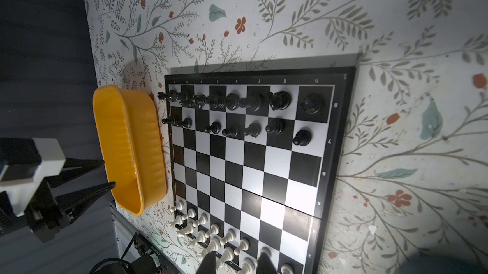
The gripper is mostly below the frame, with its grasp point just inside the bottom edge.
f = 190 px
(1) From the hand camera, give the yellow tray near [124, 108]'s vertical offset from the gripper centerline.
Solution: Up 0.4 inches
(2) distance from camera to the board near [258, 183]?
Solution: ~9.6 inches
(3) How far is the board displaced sideways from the gripper fingers?
Solution: Right 1.2 inches
